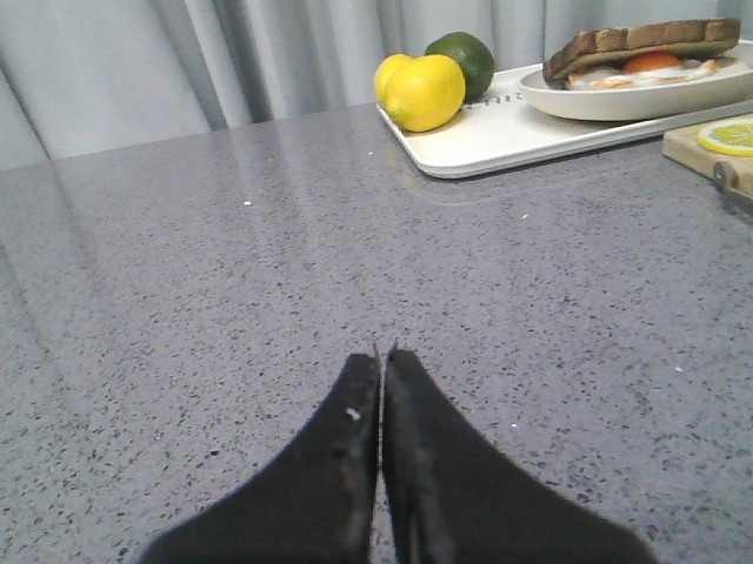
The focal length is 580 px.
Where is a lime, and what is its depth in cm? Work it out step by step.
Position in the image: (461, 46)
Opposite edges: (444, 35), (488, 89)
Size in the image = √((488 − 444)² + (89 − 35)²) = 70 px
Real size ≈ 7.1 cm
Depth = focal length × real size / size in the image = 580 × 7.1 / 70 = 58.8 cm
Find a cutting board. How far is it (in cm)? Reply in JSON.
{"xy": [680, 146], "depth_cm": 36.4}
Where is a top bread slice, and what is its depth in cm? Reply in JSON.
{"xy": [686, 38], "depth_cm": 45.5}
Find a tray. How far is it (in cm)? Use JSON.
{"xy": [495, 134], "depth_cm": 48.6}
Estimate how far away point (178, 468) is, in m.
0.205
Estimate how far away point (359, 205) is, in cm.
39.8
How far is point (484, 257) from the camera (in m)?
0.298
